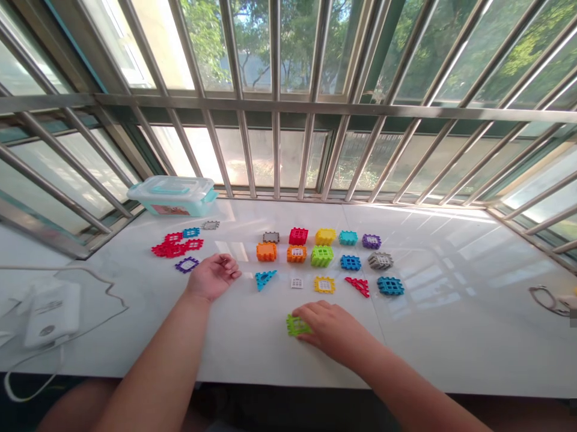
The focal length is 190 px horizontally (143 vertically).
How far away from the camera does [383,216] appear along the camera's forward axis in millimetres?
893

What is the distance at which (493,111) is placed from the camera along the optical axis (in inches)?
19.25

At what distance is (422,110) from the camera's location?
19.44 inches

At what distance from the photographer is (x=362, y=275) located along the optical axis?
19.97 inches

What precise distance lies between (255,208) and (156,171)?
44.3 centimetres

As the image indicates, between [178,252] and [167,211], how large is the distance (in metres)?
0.23

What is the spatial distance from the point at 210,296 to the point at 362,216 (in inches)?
29.10

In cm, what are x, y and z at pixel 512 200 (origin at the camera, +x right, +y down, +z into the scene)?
(94.8, -8.7, 77.8)

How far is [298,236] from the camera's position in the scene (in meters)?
0.55

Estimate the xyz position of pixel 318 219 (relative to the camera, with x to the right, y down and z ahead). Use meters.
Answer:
(0.139, 0.026, 0.857)

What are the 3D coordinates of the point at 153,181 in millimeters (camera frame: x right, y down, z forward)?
(-496, -168, 694)

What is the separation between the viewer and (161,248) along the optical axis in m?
0.56

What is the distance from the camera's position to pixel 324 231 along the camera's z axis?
0.57 meters

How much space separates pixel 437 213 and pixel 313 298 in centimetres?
80.2

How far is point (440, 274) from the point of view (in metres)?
1.05

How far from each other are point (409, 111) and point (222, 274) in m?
0.74

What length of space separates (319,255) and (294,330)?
0.716 ft

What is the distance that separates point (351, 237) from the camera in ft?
1.89
